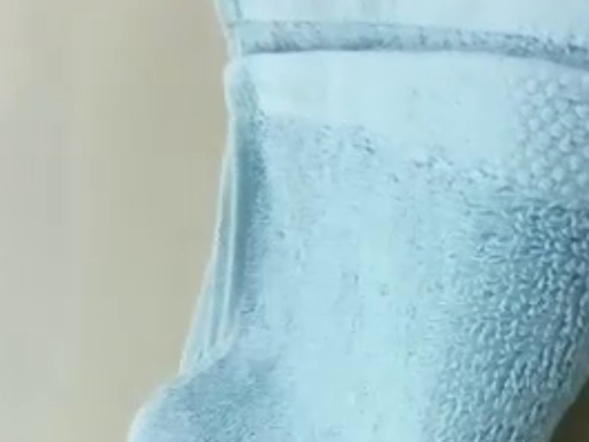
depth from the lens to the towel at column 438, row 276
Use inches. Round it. 6 inches or so.
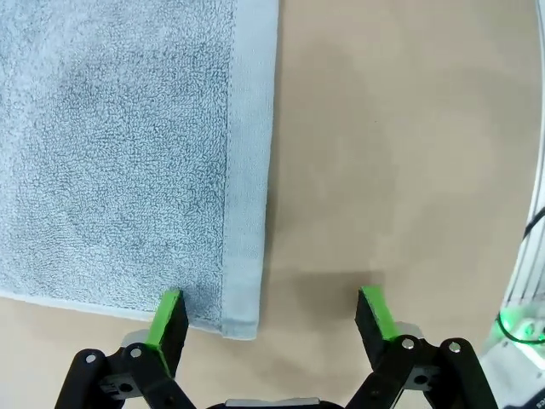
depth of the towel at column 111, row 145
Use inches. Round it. 5 inches or so.
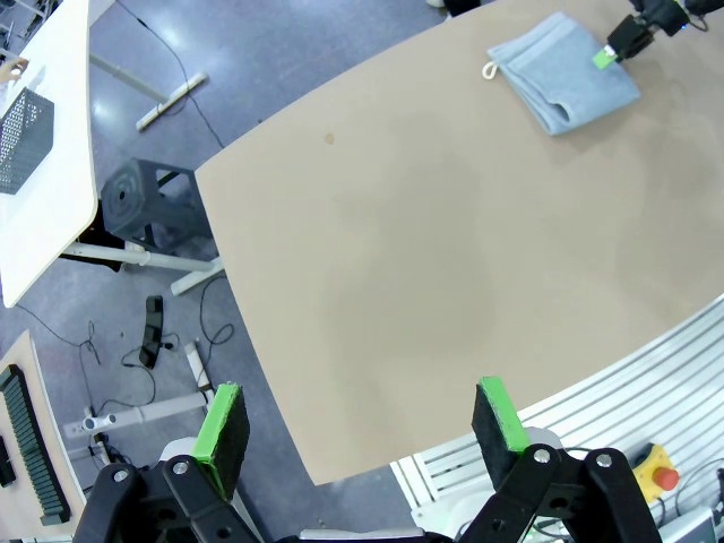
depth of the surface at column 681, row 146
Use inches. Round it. 18 inches or so.
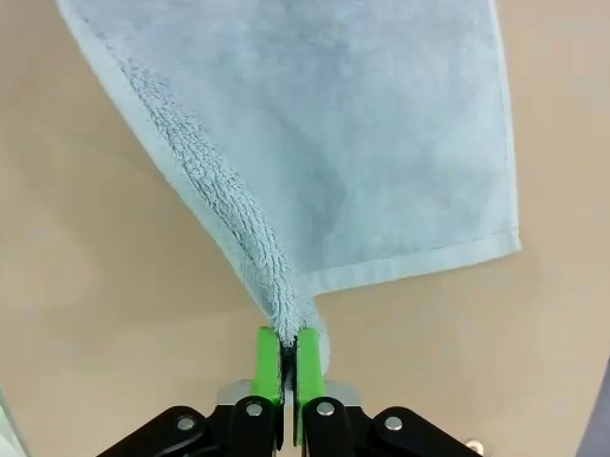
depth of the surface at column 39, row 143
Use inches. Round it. 10 inches or so.
